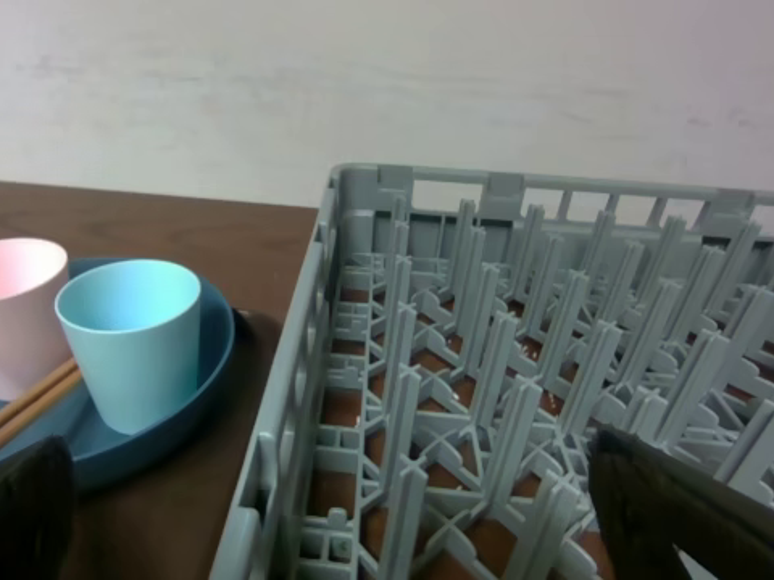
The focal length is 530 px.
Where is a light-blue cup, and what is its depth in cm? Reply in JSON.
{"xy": [126, 306], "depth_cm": 31.4}
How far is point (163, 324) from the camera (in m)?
0.257
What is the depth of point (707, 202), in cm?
41.6
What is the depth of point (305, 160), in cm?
59.0
